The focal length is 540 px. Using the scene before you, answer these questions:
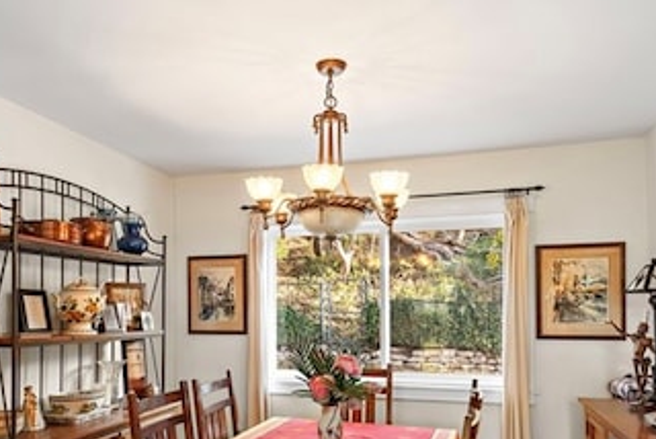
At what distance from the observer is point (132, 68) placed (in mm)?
2456

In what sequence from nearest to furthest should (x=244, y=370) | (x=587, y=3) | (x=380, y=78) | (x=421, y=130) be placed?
(x=587, y=3) → (x=380, y=78) → (x=421, y=130) → (x=244, y=370)

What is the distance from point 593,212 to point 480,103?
1238 mm

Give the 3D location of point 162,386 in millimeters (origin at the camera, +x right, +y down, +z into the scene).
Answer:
(-1226, 1243, 3813)

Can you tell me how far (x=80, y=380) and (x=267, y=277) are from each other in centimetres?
154

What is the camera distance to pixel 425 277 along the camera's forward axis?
3.92m

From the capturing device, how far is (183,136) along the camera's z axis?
11.0ft

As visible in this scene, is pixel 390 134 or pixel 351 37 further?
pixel 390 134

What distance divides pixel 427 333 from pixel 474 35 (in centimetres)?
219

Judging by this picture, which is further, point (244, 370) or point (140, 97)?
point (244, 370)

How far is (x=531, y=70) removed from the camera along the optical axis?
2.58 m

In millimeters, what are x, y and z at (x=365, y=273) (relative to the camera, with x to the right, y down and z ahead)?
(272, 426, 4033)

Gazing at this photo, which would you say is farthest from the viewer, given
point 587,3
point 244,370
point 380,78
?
point 244,370

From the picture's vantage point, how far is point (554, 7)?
2076mm

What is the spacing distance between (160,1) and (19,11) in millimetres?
521

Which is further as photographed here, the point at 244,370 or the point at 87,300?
the point at 244,370

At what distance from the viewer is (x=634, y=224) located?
11.6 ft

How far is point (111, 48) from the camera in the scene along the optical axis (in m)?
2.27

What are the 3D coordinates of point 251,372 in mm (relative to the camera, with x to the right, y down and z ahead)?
(-570, 1134, 3840)

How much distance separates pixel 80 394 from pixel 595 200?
3.28 meters

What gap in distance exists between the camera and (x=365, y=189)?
4.07 meters

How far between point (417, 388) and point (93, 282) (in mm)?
2247

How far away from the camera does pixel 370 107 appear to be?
2953mm
